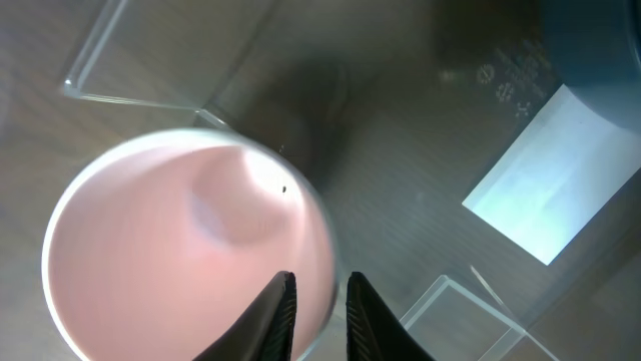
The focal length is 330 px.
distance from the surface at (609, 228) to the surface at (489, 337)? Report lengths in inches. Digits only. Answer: 4.0
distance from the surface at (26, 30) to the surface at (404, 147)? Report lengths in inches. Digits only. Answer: 7.5
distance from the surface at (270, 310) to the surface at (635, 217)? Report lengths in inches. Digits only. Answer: 9.4
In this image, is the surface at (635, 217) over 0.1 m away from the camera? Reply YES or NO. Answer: YES.
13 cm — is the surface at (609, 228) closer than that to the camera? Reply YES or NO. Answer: NO.
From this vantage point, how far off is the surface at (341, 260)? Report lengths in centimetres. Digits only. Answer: 19.2
